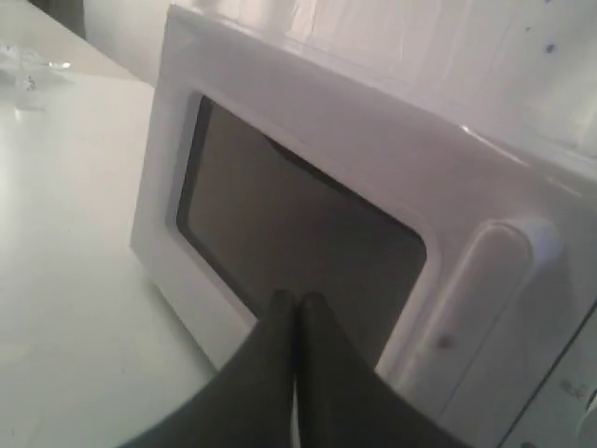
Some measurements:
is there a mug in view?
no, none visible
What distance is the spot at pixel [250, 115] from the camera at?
Measured from the camera, the spot at pixel [250, 115] is 11.1 inches away.
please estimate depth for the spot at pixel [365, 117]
The estimated depth of the spot at pixel [365, 117] from the camera is 8.4 inches.
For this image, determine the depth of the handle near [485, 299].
The camera sees the handle near [485, 299] at a depth of 6.4 inches.
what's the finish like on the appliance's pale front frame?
It's smooth and plain with a slight sheen.
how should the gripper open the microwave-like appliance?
pull gently on its vertical handle
